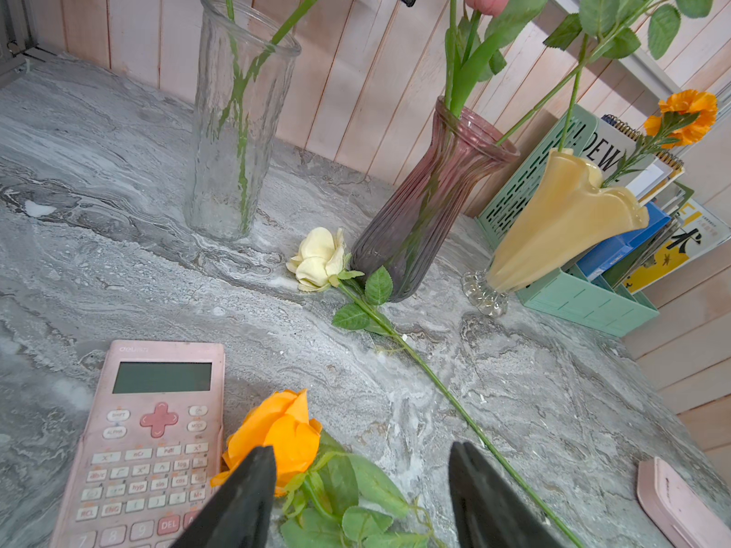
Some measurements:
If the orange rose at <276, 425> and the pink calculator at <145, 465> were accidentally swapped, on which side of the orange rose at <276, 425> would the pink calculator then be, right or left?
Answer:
right
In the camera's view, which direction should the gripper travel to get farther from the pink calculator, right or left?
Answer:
right
